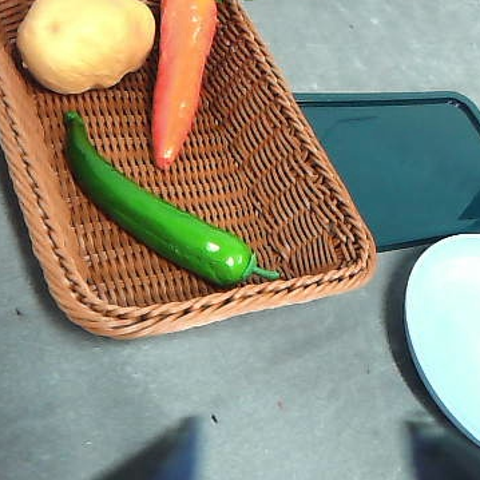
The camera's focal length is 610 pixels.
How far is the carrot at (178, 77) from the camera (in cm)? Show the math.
True span ~ 3.1 cm
Opposite edges: (157, 76), (202, 80)
Span in pixels = sqrt((202 - 157)**2 + (80 - 76)**2) = 45 px
Distance = focal length * true span / span in pixels = 610 * 3.1 / 45 = 42.0 cm
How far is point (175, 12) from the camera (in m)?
0.419
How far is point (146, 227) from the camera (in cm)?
36.3
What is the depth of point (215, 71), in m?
0.462
